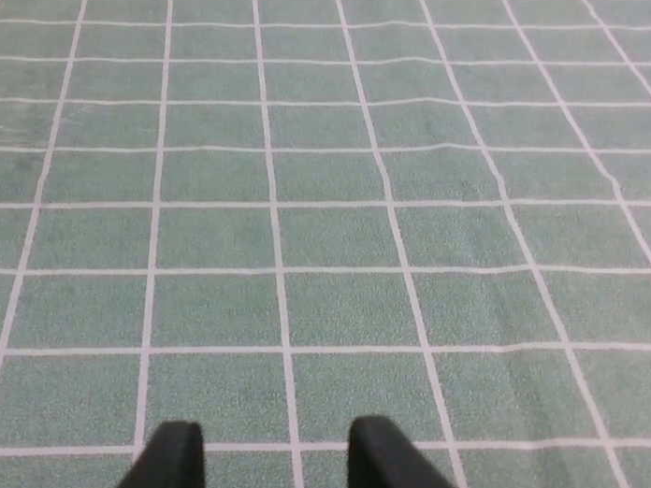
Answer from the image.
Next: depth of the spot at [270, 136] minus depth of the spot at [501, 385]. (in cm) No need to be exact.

10 centimetres.

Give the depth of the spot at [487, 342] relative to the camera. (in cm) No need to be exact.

30 centimetres.

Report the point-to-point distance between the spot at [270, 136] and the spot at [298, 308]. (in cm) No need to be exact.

11 centimetres.

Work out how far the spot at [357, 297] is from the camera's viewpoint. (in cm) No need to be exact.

31 centimetres.

